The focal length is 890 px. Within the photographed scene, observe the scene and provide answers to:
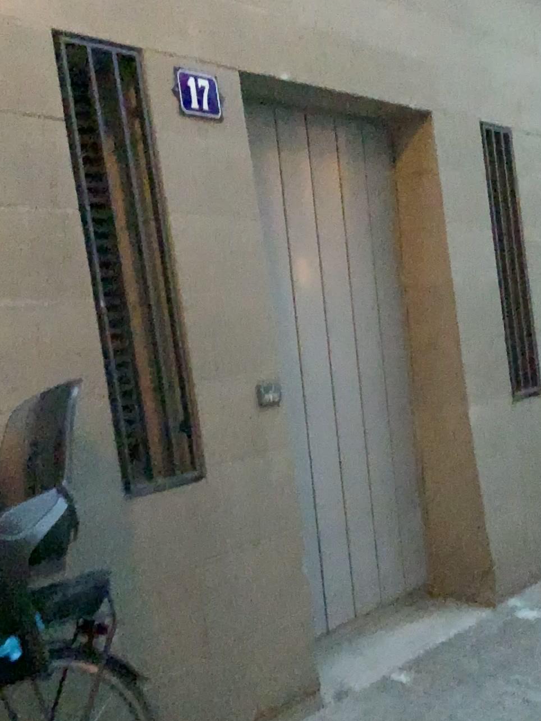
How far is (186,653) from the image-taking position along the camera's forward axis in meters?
2.84

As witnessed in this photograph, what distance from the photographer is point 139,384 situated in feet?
9.73

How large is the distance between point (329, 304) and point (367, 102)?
90 cm

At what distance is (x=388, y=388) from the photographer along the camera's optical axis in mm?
4335

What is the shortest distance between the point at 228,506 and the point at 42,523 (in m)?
1.11

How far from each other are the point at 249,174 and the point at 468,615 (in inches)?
90.4

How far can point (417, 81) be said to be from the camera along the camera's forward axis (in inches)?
167

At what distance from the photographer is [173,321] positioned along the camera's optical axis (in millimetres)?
2987

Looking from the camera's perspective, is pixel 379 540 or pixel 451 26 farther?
pixel 451 26

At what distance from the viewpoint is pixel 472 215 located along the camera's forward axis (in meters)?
4.50

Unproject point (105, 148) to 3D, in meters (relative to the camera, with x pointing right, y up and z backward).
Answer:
(-0.53, 0.69, -2.95)

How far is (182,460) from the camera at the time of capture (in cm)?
298

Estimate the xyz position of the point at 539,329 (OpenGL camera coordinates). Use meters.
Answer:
(1.49, 0.17, -4.94)

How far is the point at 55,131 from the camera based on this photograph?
8.78 ft

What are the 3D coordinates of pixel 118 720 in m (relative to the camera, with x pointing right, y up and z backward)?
(-0.39, -0.92, -2.25)

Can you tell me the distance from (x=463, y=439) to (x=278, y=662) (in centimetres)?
158

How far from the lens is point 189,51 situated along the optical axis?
10.3ft

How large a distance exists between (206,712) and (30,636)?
1.07 metres

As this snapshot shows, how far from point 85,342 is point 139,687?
1.06 m
